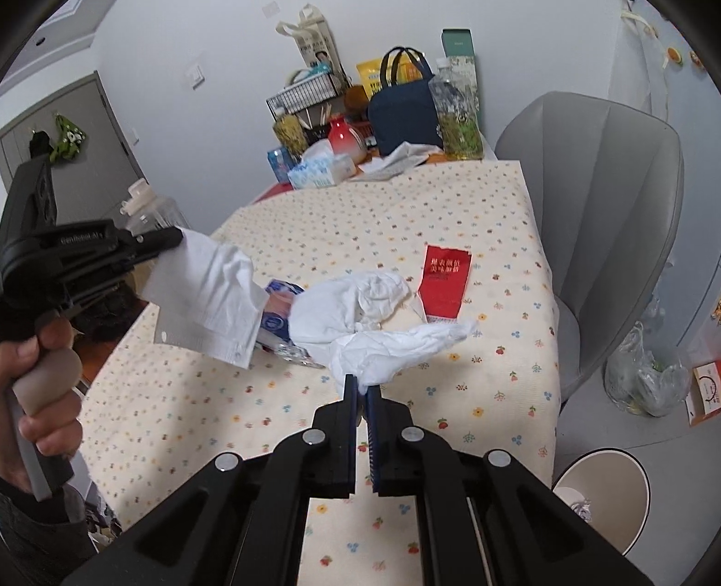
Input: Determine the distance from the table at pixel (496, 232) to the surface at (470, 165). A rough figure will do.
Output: Somewhere around 24 cm.
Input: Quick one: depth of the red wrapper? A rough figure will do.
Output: Roughly 27 cm.
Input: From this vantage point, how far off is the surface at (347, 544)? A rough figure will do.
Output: It's 12 cm away.
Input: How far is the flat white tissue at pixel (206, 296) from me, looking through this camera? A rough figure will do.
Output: The flat white tissue at pixel (206, 296) sits about 20 cm away.
